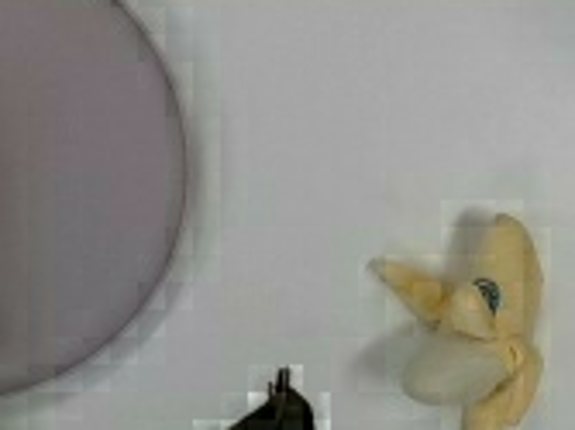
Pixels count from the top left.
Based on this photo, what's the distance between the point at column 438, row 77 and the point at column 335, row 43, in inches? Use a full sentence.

A straight line from the point at column 438, row 77 to the point at column 335, row 43 would be 2.3 in long.

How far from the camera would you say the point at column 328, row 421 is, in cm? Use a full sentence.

The depth of the point at column 328, row 421 is 56.6 cm.

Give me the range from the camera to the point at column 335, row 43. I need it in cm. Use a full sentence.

The point at column 335, row 43 has a depth from the camera of 57.3 cm.

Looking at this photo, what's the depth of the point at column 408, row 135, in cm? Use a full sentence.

In this image, the depth of the point at column 408, row 135 is roughly 57.2 cm.

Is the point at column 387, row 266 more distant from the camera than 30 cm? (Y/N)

Y

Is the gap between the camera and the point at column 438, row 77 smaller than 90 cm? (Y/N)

Y

